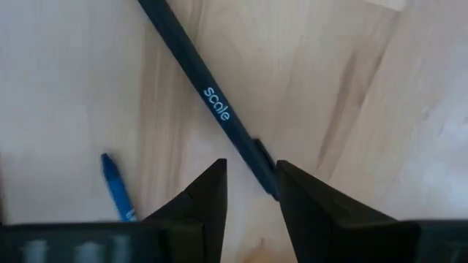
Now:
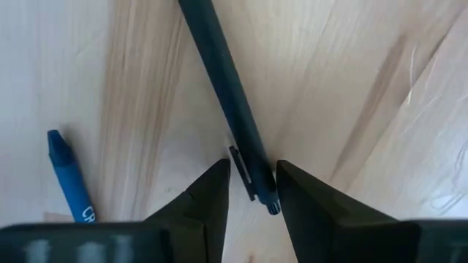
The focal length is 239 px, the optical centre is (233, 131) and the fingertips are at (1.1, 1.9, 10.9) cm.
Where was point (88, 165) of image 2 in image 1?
[129, 178]
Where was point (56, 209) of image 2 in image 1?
[106, 213]
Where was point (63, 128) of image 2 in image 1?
[111, 151]
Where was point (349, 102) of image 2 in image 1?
[322, 103]
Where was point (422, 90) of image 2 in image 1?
[375, 92]
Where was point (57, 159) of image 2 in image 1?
[108, 176]
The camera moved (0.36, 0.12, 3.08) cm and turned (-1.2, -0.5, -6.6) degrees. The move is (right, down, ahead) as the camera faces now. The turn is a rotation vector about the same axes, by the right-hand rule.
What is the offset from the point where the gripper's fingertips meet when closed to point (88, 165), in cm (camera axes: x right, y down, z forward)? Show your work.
In image 1: (129, 178)
Lens distortion: small
Corrected for the turn = (129, 178) rotated by (1.2, 0.5, 6.6) degrees = (127, 161)
Shift in x = 127 - 88 = 39 px
Pixels from centre = 127 - 233 = -106 px
Depth = (focal length * move right - pixels from centre * move ahead) / shift = (239 * 0.36 - (-106) * 3.08) / 39 = (86.04 - (-326.48)) / 39 = 412.52 / 39 = 10.6 cm
Right of the camera = (x - centre x) * depth / focal length = (88 - 233) * 10.6 / 239 = -6.4 cm
Down from the camera = (y - centre y) * depth / focal length = (165 - 131) * 10.6 / 239 = 1.5 cm
Offset = (right, down, depth) - fingertips = (-6.4, 1.5, 10.6) - (1.1, 1.9, 10.9) = (-7.5, -0.4, -0.3) cm
Between the fingers? no
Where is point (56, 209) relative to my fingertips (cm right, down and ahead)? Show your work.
In image 1: (106, 213)
Lens distortion: small
Corrected for the turn = (106, 213) rotated by (1.2, 0.5, 6.6) degrees = (101, 192)
Shift in x = 101 - 56 = 45 px
Pixels from centre = 101 - 233 = -132 px
Depth = (focal length * move right - pixels from centre * move ahead) / shift = (239 * 0.36 - (-132) * 3.08) / 45 = (86.04 - (-406.56)) / 45 = 492.6 / 45 = 10.9 cm
Right of the camera: about -8.2 cm
Down from the camera: about 3.6 cm
Offset = (right, down, depth) - fingertips = (-8.2, 3.6, 10.9) - (1.1, 1.9, 10.9) = (-9.3, 1.7, 0.0) cm
Between the fingers? no
